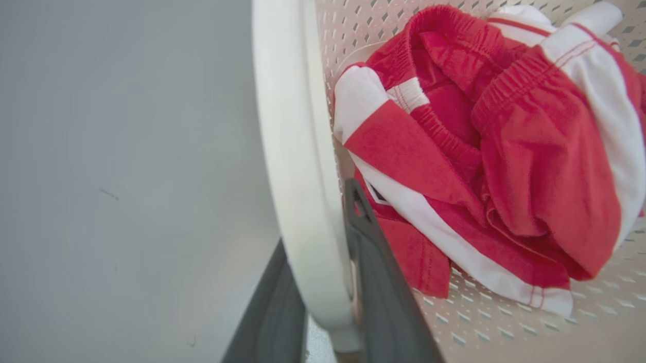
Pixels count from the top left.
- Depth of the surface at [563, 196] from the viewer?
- around 0.099 m
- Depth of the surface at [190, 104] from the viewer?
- around 0.182 m
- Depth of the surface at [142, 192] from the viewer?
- around 0.181 m
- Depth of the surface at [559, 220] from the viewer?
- around 0.102 m
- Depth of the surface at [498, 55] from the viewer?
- around 0.120 m
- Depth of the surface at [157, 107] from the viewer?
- around 0.180 m
